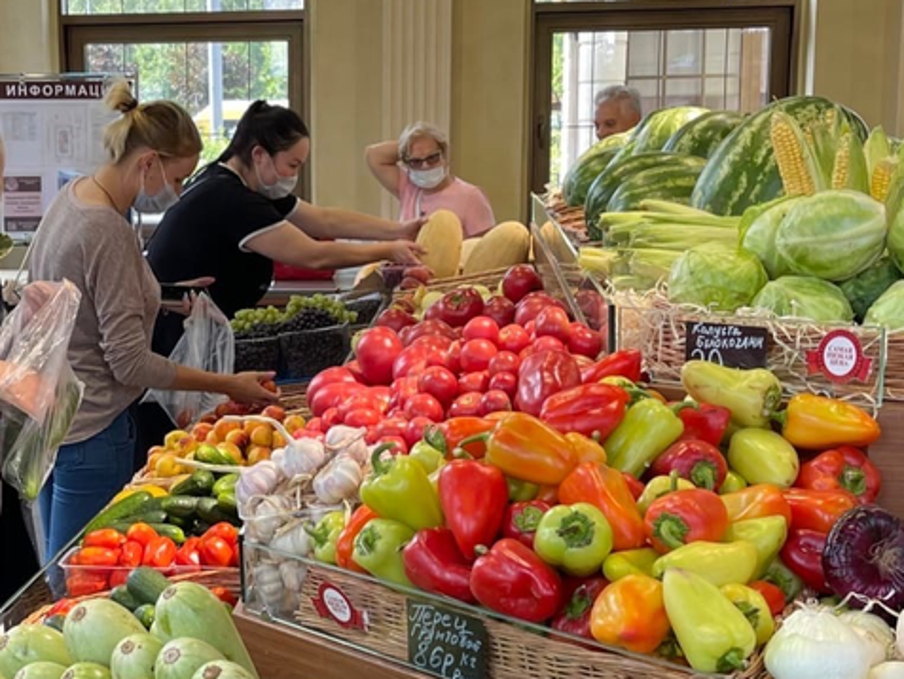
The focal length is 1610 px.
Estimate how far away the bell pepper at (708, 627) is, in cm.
164.0
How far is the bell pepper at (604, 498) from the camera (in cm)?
187.7
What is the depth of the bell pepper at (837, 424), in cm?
214.1
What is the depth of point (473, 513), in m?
1.953
